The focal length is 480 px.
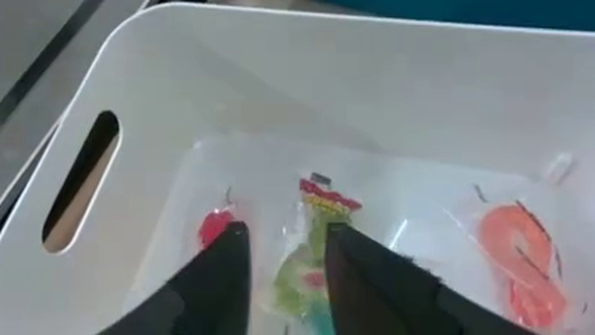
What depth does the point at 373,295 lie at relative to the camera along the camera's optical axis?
3.06 inches

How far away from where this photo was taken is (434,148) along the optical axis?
8.16 inches

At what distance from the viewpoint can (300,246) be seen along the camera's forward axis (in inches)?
8.13

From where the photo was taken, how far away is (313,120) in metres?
0.21

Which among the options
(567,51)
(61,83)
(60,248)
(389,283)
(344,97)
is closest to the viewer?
(389,283)

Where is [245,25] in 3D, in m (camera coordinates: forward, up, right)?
(0.175, 0.052, -0.019)

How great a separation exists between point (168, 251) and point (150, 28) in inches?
3.85

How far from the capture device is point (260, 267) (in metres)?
0.21

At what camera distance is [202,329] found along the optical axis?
60 mm

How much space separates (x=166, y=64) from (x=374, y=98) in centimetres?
8.4

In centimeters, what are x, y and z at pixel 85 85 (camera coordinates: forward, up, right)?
(16.7, 3.0, -7.7)

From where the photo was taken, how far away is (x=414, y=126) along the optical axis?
0.655ft

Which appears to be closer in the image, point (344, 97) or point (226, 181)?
point (344, 97)

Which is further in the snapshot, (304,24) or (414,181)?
(414,181)

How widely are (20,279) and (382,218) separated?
140 millimetres

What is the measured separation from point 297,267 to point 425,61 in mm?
95

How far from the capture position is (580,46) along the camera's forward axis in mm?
149

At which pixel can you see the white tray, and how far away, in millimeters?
(138, 82), 185 millimeters
